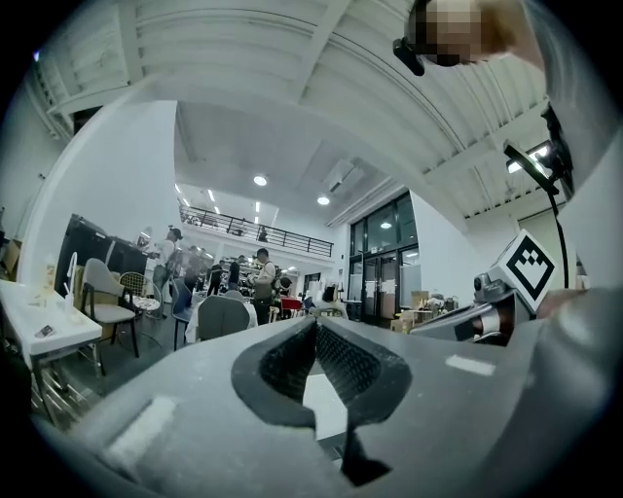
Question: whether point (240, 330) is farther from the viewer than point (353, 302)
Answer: No

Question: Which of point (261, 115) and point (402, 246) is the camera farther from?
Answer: point (402, 246)

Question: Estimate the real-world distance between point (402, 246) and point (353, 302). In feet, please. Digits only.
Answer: 9.8

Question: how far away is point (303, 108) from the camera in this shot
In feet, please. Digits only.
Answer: 3.2

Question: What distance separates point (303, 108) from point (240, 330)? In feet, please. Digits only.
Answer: 6.5

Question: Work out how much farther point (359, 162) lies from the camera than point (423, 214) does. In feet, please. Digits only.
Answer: 4.9

